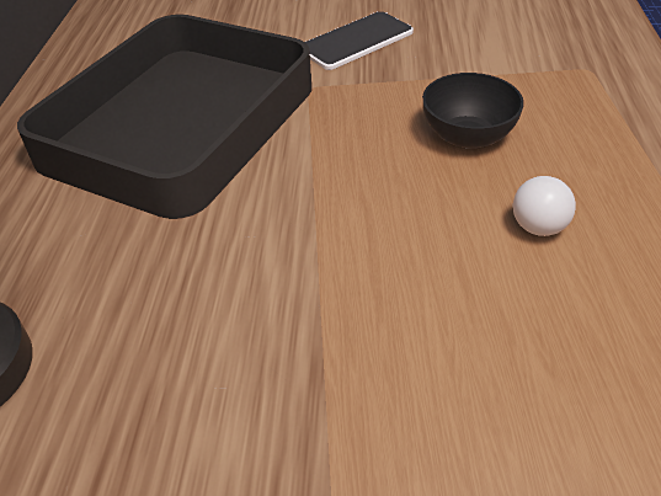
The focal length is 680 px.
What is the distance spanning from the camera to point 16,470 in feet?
1.672

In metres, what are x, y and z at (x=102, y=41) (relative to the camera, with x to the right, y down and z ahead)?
(-0.329, -0.299, 0.958)

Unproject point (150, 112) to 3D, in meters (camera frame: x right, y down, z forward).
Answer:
(-0.221, -0.166, 0.821)

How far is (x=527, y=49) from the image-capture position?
0.894m

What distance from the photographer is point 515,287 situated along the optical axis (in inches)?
24.02

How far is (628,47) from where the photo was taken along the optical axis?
0.888 m

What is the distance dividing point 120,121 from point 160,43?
152mm

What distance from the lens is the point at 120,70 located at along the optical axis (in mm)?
844

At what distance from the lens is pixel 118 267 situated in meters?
0.647

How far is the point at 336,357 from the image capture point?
566 millimetres

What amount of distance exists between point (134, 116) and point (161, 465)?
46.0cm

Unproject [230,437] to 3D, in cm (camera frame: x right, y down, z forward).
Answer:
(-7.5, 14.3, 52.1)

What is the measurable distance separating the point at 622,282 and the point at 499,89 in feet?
0.892

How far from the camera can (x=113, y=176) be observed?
68.3 cm

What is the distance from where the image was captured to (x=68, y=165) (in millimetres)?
709
